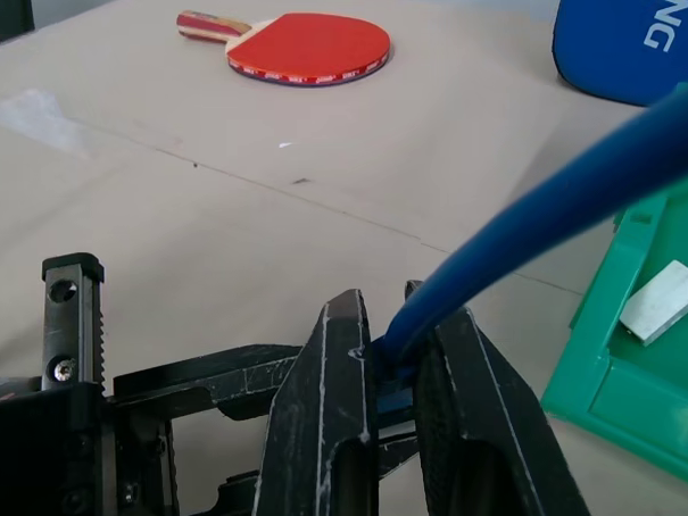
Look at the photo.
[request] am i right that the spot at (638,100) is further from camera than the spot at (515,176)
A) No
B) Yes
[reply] B
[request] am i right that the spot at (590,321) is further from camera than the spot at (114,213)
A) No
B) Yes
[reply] A
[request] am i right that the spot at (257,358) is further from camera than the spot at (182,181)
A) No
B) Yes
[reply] A
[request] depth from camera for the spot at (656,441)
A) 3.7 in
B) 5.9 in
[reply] B
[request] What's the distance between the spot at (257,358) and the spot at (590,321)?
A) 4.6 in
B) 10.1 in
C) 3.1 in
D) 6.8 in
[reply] A
